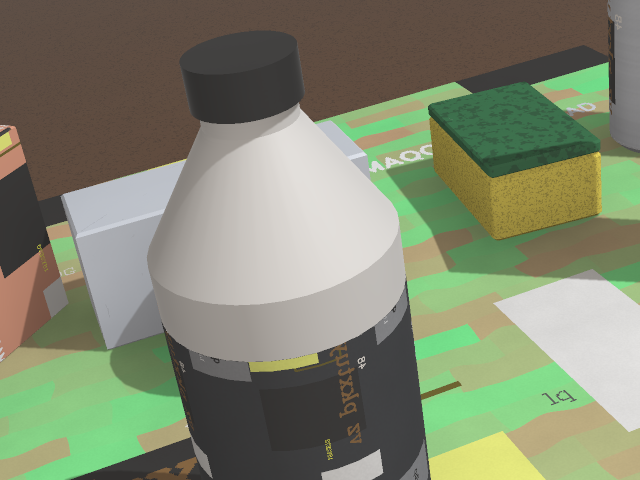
In camera coordinates, the bottle at 283,285 has a depth of 0.27 metres.
The camera is separated from the sponge at 516,160 by 0.50 metres.
Relative to the camera, the spot at pixel 389,188 sits at a depth of 0.58 metres.
Seen from the camera, the spot at pixel 23,407 lies at a depth of 0.46 metres.
Along the camera's viewing axis, the spot at pixel 282,402 is 0.29 metres out.
The spot at pixel 415,328 appears at a camera distance of 0.47 metres.
Measured from the camera, the farther of the spot at pixel 219,122 and the spot at pixel 82,411 is the spot at pixel 82,411.
Looking through the camera, the spot at pixel 273,225 is about 0.27 metres away.
